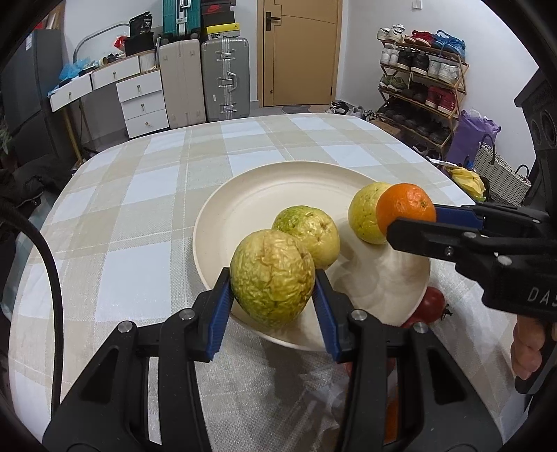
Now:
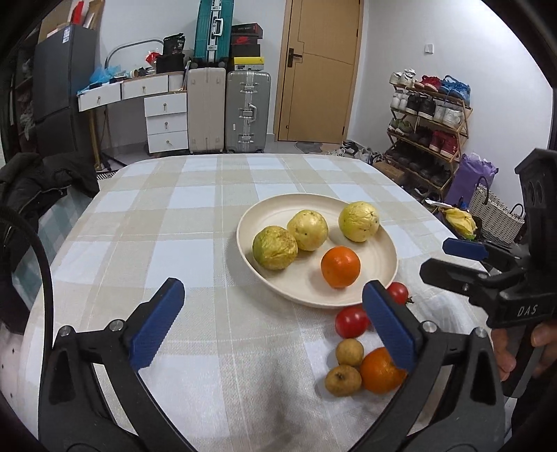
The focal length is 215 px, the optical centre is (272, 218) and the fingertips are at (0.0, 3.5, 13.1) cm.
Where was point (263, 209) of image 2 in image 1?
[236, 189]
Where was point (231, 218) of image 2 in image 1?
[195, 207]
